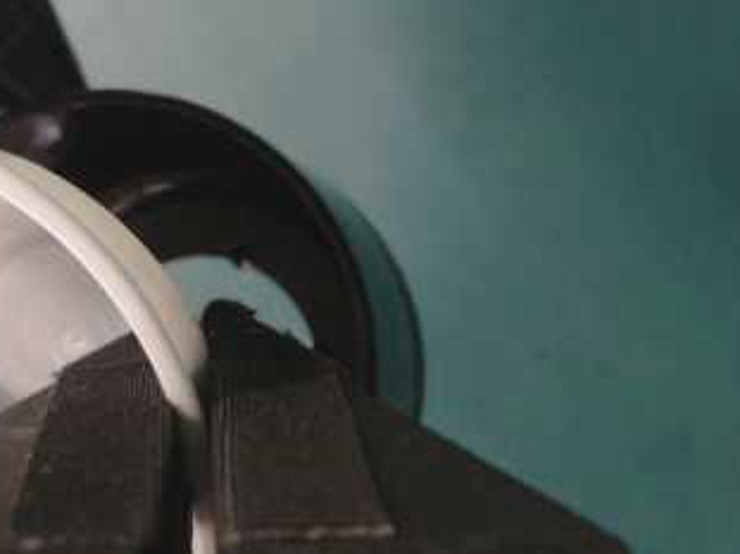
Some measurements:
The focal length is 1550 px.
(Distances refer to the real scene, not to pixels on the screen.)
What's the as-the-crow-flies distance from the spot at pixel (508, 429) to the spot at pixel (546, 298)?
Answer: 3.1 cm
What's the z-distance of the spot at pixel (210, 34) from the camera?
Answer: 38.5 cm
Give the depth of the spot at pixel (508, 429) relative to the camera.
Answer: 35.3 cm
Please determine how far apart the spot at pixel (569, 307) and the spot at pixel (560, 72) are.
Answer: 5.5 cm
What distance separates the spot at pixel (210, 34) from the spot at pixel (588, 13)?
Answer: 9.2 cm
